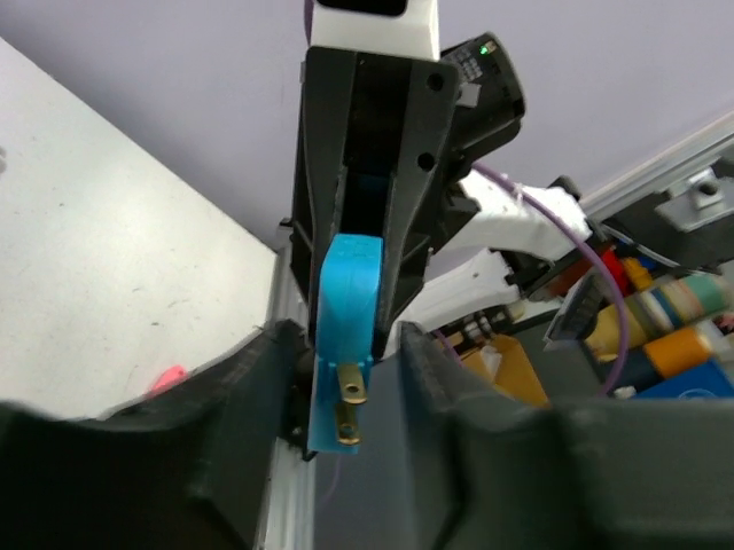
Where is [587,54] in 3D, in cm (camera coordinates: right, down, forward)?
(32.3, -31.7, 62.7)

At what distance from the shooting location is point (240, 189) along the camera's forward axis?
761 mm

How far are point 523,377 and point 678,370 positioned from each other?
1228 mm

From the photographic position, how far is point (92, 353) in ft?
1.438

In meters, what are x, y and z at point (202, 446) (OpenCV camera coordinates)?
(-0.024, 0.025, 0.068)

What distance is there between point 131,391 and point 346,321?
409 millimetres

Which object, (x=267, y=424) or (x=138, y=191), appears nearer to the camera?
(x=267, y=424)

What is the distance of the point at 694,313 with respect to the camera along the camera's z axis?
88.36 inches

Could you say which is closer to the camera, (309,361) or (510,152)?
(309,361)

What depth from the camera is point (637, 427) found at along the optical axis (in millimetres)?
32

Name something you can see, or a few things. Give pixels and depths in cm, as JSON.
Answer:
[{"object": "brass prongs", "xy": [351, 395], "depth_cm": 12.7}]

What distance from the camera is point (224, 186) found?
2.472ft

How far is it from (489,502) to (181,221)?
66.2 cm

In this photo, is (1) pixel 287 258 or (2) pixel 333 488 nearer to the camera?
(2) pixel 333 488

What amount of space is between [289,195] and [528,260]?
42.9 cm

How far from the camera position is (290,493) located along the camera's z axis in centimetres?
54.2

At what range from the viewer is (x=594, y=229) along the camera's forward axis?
1.491 feet

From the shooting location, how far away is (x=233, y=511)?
8.4 cm
